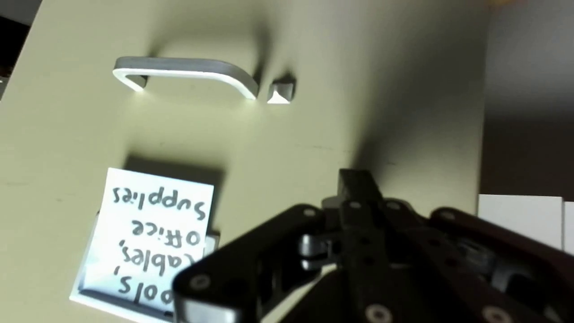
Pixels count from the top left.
Where along the depth axis is the point at <241, 265>, counting from the camera?
1. 2 inches
2. 4 inches

2

Give me the range from the camera to the point at <367, 207>.
1. 5 inches
2. 3 inches

1

camera distance: the point at <278, 294> less than the point at <220, 289>?
1. No
2. Yes

1

How far off is the point at <223, 276> from whoever took this picture? A rough figure will do.

3 inches

What distance separates the point at <487, 304> from the camera?
1. 3 inches
2. 4 inches

1

Tell me how far into the scene the point at <402, 290> sits, measured from the camera.
1. 3 inches
2. 6 inches
3. 10 inches
4. 2 inches

1

